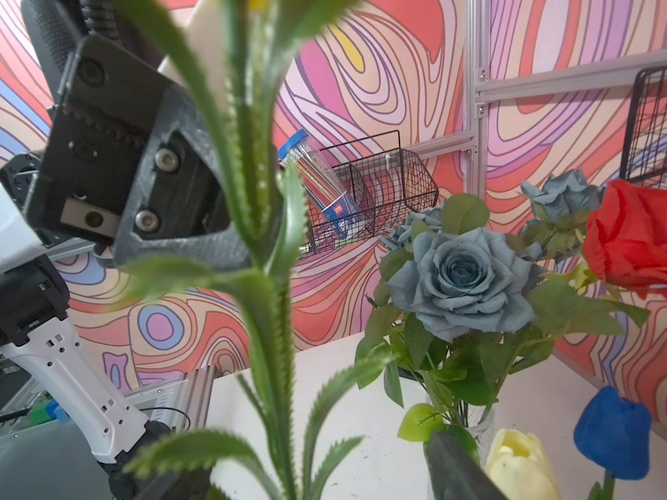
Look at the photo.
What move in the plane normal to the approach direction makes the tool tip face the red rose at 645,242 head-on? Tell me briefly. Roughly 18.8 centimeters to the right and 2.3 centimeters up.
right of the claw: the white tulip at 520,475? (yes/no) yes
How far ahead, along the approach direction, is the red rose at 645,242 from the gripper fingers? Answer in a sentence. The red rose at 645,242 is 10.7 centimeters ahead.
How far forward must the end effector still travel before its fingertips draw even with the white tulip at 520,475? Tell me briefly. Approx. 3.1 centimeters.
How far above or below the gripper's pointing line is the white tulip at 520,475 in the wrist camera image? Tell me briefly. Looks like 6.1 centimeters down.
